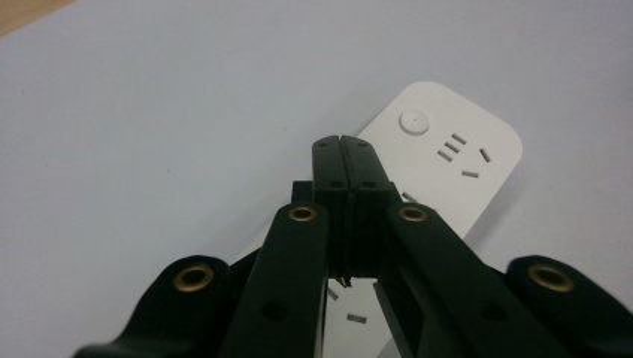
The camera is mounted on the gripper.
I wonder if the point at x=569, y=169 is further away from the camera than the point at x=147, y=61. Return a boolean. false
I wonder if the point at x=39, y=237 is further away from the camera than the point at x=448, y=191. Return a boolean. true
I wonder if the point at x=397, y=124 is further away from the camera than the point at x=611, y=24. Return a boolean. false
At what distance from the camera does the point at x=35, y=291 appear? (in millimetres) 166 mm from the camera.
